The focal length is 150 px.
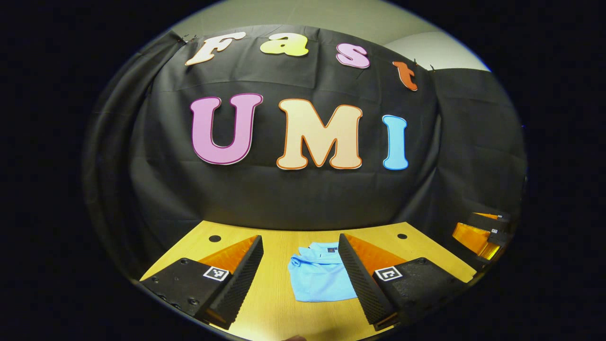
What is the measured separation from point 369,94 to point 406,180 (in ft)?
1.64

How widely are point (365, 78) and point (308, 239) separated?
0.87 metres

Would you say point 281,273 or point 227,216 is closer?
point 281,273

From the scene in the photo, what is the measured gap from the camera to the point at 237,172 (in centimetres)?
52.2

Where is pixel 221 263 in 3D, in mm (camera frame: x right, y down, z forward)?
(-59, 75, 80)

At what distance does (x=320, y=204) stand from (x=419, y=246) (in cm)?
50.1

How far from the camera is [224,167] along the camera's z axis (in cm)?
51.0

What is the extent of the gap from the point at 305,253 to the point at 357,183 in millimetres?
369

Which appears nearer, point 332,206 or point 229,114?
point 229,114

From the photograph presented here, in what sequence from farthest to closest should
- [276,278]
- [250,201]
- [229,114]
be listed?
[250,201], [229,114], [276,278]

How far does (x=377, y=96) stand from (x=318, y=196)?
58.6 cm

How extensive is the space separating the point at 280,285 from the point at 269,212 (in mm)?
337

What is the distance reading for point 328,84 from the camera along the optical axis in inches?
21.06

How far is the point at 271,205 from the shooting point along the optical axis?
577mm

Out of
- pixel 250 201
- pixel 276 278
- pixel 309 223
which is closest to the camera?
pixel 276 278

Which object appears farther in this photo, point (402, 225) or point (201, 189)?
point (402, 225)

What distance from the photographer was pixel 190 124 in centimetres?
45.8

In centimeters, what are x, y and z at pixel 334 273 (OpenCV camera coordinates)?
(9.5, 33.7, 35.0)

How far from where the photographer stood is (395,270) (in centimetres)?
6.2

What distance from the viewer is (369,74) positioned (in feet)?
1.80

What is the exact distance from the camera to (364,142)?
0.57 m

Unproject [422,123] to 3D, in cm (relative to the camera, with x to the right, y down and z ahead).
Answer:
(64.3, -30.6, 58.2)

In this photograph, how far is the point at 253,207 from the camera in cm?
57.1
